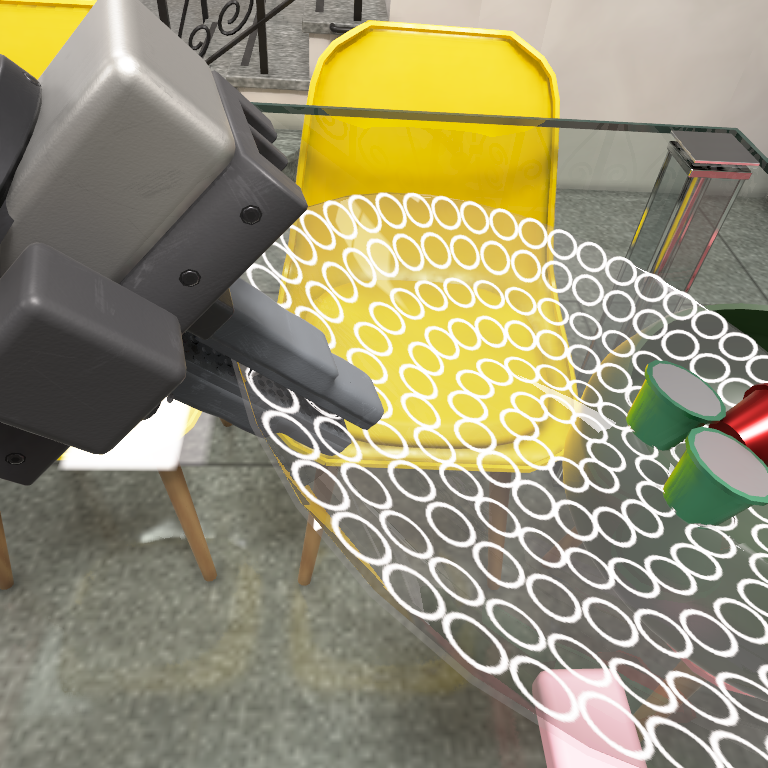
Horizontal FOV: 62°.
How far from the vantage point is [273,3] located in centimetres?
255.0

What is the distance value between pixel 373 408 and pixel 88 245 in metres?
0.110

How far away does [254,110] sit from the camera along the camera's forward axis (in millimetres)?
164

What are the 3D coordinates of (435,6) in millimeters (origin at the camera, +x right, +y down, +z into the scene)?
(153, -1121, 1913)

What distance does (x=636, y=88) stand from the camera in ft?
6.933

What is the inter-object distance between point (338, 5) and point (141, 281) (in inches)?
87.62

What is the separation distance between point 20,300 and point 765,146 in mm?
2714

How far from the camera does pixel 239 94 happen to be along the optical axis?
0.534 feet

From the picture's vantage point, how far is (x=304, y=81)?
203.0 cm

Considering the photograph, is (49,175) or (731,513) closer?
(49,175)

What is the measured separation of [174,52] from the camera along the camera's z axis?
5.37 inches

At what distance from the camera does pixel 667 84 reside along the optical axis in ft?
6.918

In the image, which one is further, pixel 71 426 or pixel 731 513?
pixel 731 513

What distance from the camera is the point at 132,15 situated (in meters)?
0.131

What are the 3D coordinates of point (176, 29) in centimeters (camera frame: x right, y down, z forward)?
(-104.4, -178.3, 324.0)

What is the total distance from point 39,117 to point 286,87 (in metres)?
2.120

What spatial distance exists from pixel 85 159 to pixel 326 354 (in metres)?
0.096

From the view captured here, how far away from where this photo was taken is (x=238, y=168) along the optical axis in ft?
0.432

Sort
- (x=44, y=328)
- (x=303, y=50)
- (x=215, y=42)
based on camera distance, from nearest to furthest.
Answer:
(x=44, y=328), (x=303, y=50), (x=215, y=42)

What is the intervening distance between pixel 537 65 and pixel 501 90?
0.205ft

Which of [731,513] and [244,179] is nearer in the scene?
[244,179]

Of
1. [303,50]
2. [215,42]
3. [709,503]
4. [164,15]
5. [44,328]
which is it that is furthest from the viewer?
[215,42]

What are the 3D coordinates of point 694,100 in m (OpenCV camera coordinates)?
(1.036, -0.946, 2.150)
